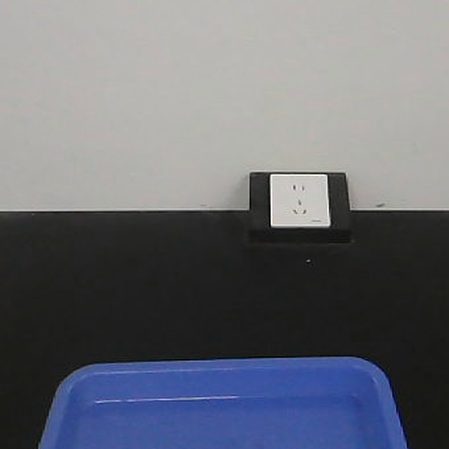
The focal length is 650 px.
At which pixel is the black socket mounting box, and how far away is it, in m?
(260, 229), 0.925 m
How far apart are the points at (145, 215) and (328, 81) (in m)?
0.35
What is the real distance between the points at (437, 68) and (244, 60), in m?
0.27
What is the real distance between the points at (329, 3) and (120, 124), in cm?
34.5
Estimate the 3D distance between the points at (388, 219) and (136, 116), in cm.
41.2
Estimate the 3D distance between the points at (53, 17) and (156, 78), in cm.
16.0
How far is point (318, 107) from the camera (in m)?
0.94
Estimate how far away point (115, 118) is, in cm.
94.1
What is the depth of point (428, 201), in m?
1.00
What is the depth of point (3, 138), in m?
0.96
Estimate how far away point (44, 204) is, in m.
1.01
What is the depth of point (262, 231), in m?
0.93
